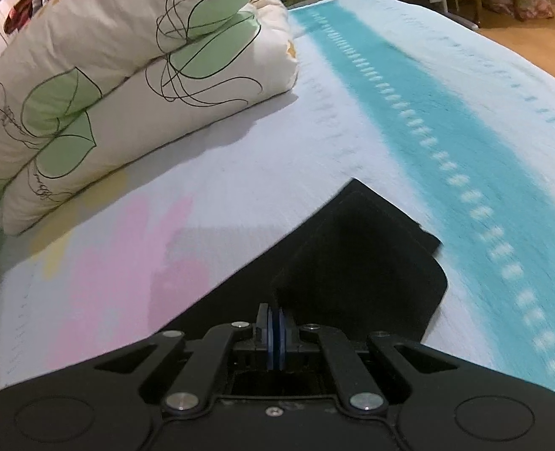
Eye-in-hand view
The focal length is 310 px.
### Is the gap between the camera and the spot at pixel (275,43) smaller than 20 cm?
No

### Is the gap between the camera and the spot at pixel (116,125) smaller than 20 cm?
No

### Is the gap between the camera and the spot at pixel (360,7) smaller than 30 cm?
No

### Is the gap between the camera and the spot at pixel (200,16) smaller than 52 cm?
Yes

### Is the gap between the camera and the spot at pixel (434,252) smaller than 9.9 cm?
No

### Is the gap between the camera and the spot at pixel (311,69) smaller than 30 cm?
No

